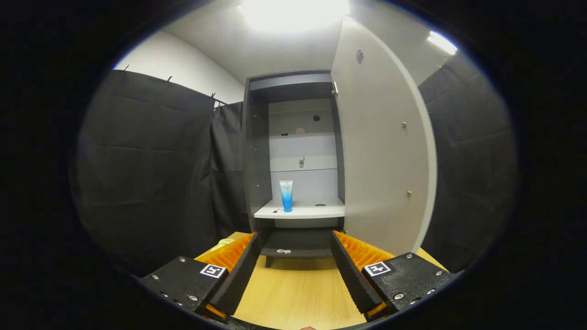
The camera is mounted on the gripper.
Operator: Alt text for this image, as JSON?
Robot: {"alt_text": "Fisheye view of a gripper facing an open grey cabinet with a blue and white tube on its shelf, with black curtains on either side."}
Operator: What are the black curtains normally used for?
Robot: Curtains like these are normally used to block light or screen off an area.
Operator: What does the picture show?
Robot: A wide-angle view from a robot gripper shows an open grey cabinet with a blue and white tube standing on a white shelf inside.
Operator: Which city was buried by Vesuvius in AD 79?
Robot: Pompeii was buried by the eruption of Mount Vesuvius, along with nearby towns such as Herculaneum.
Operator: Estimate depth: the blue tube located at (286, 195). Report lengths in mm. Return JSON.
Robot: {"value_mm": 526}
